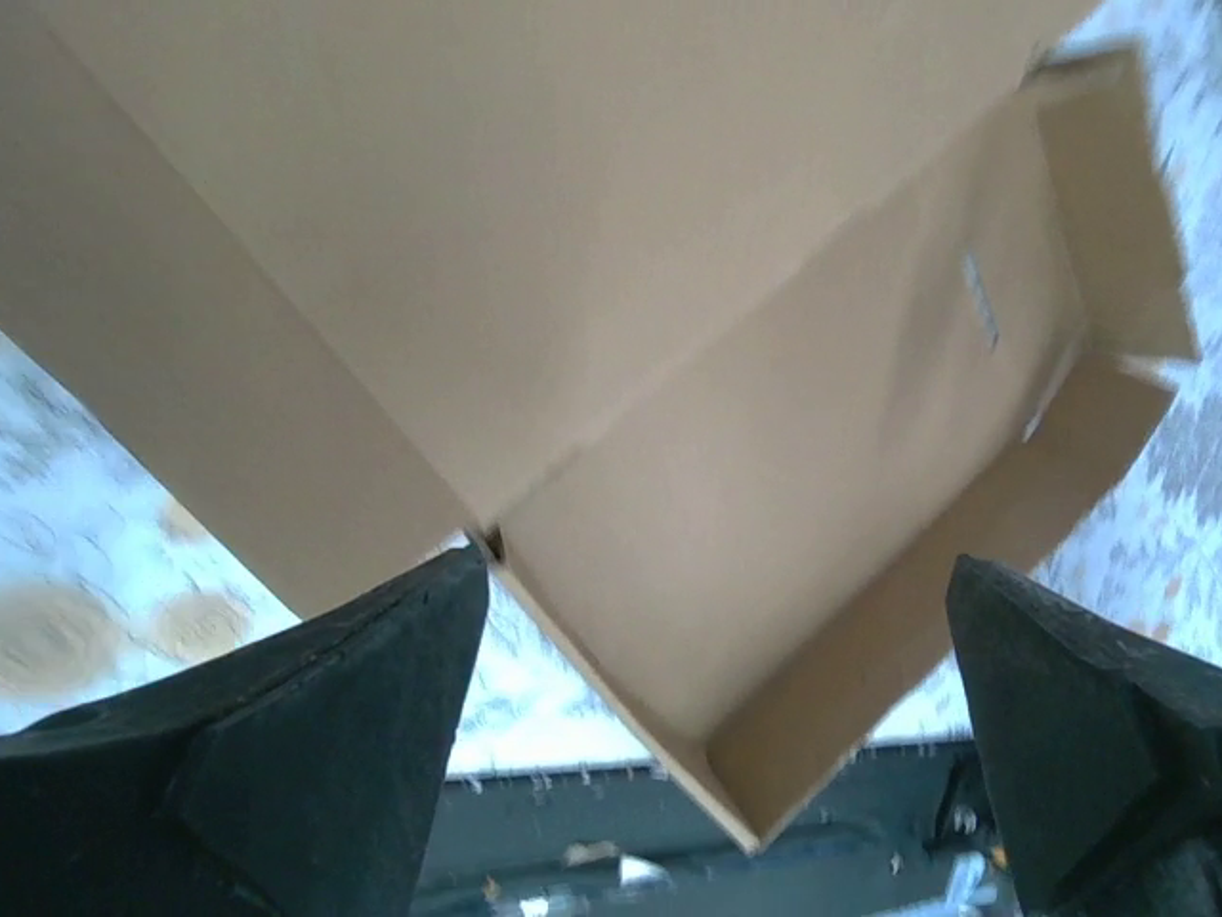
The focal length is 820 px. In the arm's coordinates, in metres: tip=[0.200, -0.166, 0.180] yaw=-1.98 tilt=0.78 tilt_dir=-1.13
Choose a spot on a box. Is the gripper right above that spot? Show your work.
Box: pixel (799, 392)
Where the gripper would land: (508, 431)
Offset right in the image ≈ 0.147 m
Offset up in the image ≈ -0.017 m, after correcting for the viewing angle (in raw pixels, the point is above the landing spot)
Image right, in the arm's axes = (cos(yaw), sin(yaw)) = (cos(-1.98), sin(-1.98)) = (-0.398, -0.917)
Image up, in the arm's axes = (-sin(yaw), cos(yaw)) = (0.917, -0.398)
Move = offset right × image right + offset up × image up = 0.147 × (-0.398, -0.917) + (-0.017) × (0.917, -0.398) = (-0.074, -0.128) m
Goal = tip + move = (0.200, -0.166) + (-0.074, -0.128) = (0.126, -0.294) m
Length of the move = √((-0.074)² + (-0.128)²) = 0.148 m
Lined up (within 0.02 m)? 0.148 ≥ 0.02, so no
